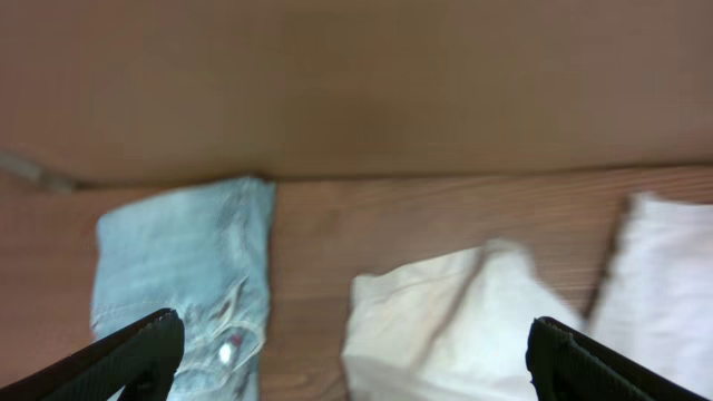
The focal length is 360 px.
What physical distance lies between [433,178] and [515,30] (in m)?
0.265

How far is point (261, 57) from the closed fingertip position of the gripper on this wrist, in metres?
0.260

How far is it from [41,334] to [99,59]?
1.296ft

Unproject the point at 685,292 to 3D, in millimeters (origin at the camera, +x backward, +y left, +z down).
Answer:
(-423, -388, 107)

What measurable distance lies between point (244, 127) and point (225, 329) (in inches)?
8.60

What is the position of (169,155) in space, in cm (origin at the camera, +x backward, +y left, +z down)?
(-46.2, 24.1, -5.9)

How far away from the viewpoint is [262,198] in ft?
1.562

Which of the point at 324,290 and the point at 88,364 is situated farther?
the point at 324,290

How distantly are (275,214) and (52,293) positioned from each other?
32.3cm

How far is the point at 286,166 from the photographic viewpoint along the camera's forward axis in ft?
1.597

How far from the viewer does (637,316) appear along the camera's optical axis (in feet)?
1.369

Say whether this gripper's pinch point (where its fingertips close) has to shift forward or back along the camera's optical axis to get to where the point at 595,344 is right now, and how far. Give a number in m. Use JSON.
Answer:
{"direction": "back", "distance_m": 0.021}

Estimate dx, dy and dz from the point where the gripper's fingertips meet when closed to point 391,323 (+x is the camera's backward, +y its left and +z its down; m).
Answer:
(-0.343, -0.042, 0.114)

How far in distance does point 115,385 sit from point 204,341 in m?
0.366

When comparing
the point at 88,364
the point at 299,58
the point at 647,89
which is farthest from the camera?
the point at 647,89

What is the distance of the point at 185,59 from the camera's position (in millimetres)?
296

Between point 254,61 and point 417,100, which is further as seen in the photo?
point 417,100

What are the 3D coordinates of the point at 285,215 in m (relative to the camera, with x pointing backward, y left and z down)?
(-0.510, 0.101, 0.020)

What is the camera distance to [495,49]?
282 millimetres

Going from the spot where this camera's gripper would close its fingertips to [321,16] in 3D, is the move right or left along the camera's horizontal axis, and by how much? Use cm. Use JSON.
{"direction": "left", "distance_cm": 2.4}

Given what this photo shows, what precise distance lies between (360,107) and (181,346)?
29.8 centimetres

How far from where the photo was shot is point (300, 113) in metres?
0.369

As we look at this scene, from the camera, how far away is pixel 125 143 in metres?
0.433

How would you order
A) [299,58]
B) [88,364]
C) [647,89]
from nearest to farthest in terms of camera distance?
[88,364] < [299,58] < [647,89]

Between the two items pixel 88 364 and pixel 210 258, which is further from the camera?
pixel 210 258

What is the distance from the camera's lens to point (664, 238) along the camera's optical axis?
450 mm

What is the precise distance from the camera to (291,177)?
523mm
